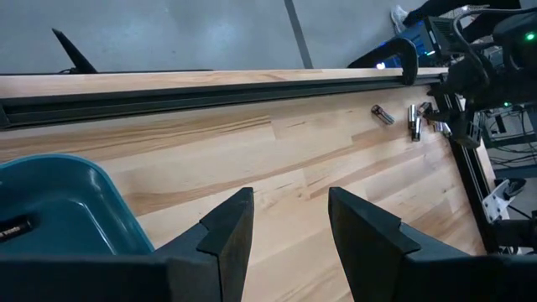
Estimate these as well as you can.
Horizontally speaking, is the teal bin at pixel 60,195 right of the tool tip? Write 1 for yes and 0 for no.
0
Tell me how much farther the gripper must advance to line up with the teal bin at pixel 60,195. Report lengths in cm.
roughly 9.7 cm
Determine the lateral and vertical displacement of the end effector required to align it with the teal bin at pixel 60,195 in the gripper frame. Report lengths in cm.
left by 18.1 cm; down by 5.2 cm
